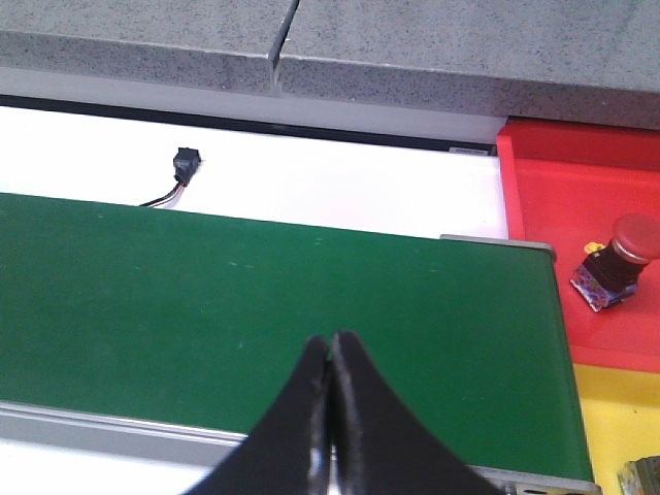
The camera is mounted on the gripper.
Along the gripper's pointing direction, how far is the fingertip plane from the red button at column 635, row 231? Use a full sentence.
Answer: The forward distance from the fingertips along the tool axis to the red button at column 635, row 231 is 234 mm.
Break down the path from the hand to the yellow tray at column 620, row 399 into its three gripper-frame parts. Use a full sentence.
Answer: In the tool frame, the yellow tray at column 620, row 399 is offset from the fingertips by 196 mm right, 156 mm down and 192 mm forward.
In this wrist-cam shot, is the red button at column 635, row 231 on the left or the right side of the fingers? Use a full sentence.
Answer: To line up with the red button at column 635, row 231, the gripper must shift right.
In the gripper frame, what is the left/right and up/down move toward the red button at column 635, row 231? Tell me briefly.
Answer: Move the gripper 207 mm right and 50 mm down.
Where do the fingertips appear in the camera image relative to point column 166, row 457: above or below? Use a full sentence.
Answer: In the camera image, the fingertips are above point column 166, row 457.
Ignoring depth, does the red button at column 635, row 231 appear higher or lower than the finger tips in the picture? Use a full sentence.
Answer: The red button at column 635, row 231 is higher in the picture.
